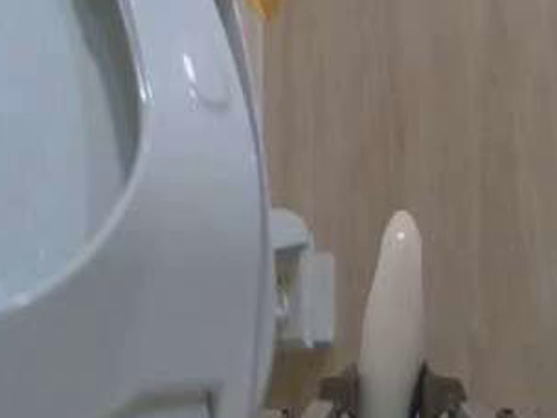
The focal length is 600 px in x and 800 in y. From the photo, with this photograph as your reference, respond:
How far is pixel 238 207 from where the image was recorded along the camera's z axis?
40.9cm

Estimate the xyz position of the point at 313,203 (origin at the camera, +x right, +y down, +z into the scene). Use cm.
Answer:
(5.0, -0.6, 84.2)

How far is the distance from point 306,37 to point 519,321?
45.6cm

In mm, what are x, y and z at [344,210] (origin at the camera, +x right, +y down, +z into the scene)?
(89, 1, 791)

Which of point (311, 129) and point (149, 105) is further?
point (311, 129)

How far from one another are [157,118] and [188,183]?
3.7 cm

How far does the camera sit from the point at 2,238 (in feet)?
1.28

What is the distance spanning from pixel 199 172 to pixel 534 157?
36.2cm

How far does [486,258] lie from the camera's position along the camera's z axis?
2.027ft

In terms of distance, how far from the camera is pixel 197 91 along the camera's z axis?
1.386 feet

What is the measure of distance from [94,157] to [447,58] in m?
0.42

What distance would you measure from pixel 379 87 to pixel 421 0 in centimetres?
9.7

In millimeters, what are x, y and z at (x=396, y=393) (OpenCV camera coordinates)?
(40, 46, 198)

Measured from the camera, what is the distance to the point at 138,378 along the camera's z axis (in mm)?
362

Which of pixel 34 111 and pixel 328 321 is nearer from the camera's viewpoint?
pixel 34 111

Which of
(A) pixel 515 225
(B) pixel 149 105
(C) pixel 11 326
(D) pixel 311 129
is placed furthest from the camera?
(D) pixel 311 129

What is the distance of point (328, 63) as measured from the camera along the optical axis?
841mm

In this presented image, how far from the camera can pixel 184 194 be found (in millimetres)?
390

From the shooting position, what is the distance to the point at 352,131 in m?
0.79

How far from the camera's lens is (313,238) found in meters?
0.83

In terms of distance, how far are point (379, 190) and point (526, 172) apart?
0.665 feet

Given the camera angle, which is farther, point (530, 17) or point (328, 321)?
point (328, 321)

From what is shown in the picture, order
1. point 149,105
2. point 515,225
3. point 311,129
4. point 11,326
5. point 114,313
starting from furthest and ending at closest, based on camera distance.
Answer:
point 311,129
point 515,225
point 149,105
point 114,313
point 11,326
